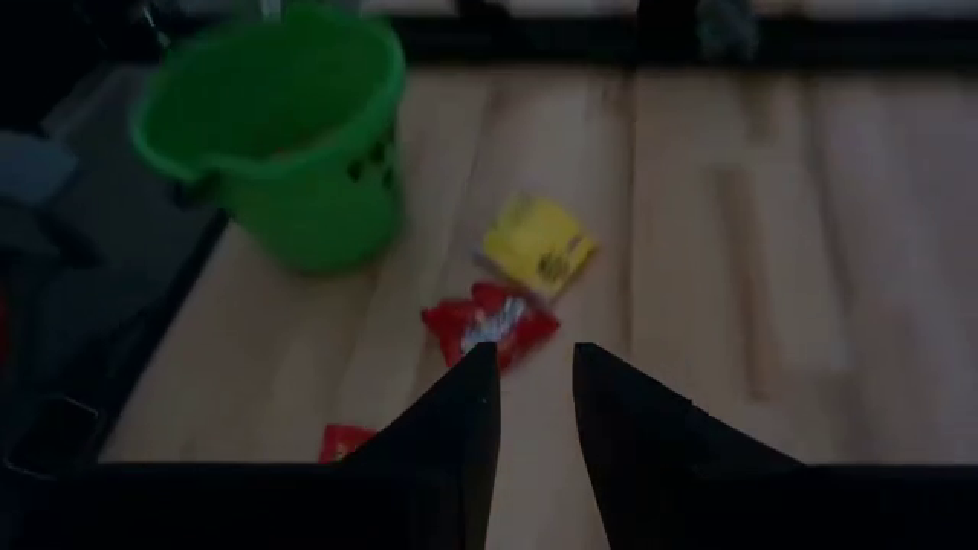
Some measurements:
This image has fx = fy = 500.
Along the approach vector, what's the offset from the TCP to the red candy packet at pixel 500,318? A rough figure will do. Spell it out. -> eight inches
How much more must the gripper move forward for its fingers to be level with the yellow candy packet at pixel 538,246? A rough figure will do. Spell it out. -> ten inches
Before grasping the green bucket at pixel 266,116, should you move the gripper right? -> no
